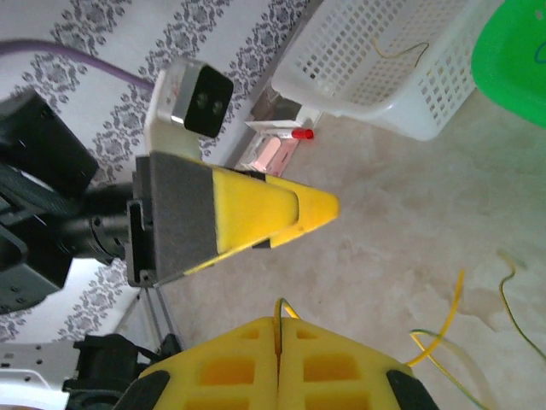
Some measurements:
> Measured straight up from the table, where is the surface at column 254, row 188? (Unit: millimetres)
Around 216 millimetres
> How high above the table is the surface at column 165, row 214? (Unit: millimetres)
Around 237 millimetres
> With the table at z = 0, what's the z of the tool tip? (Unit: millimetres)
Around 217 millimetres
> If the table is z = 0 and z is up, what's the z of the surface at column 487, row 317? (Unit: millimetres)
Around 0 millimetres
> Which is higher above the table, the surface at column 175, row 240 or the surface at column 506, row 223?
The surface at column 175, row 240
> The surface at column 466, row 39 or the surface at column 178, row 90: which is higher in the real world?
The surface at column 178, row 90
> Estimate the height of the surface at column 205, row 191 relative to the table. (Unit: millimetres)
Around 231 millimetres
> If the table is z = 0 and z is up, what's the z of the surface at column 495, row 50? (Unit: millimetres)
Around 92 millimetres
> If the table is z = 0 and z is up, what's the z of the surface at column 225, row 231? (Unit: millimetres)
Around 219 millimetres
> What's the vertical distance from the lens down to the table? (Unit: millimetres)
Around 285 millimetres
